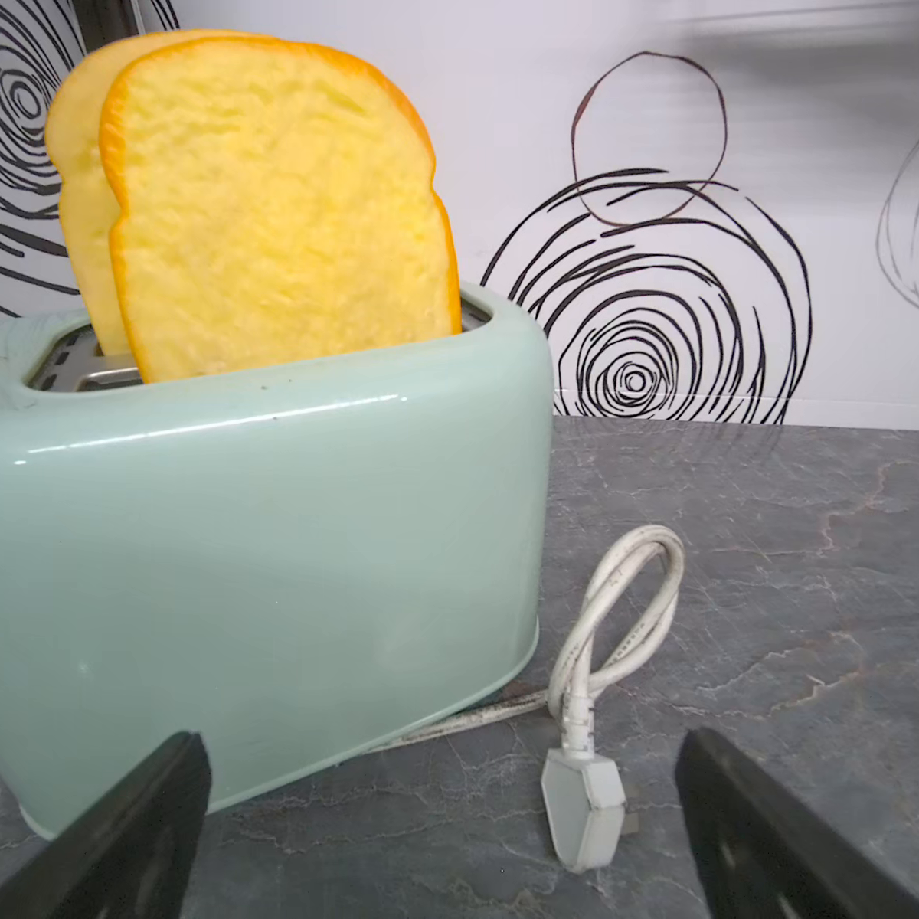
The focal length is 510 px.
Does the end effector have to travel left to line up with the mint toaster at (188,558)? yep
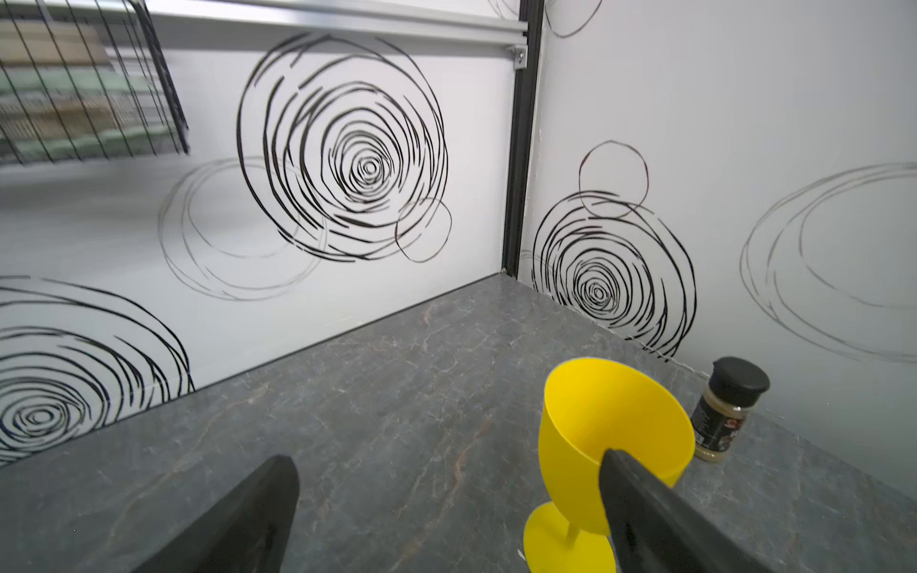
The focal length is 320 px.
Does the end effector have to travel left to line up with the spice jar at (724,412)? nope
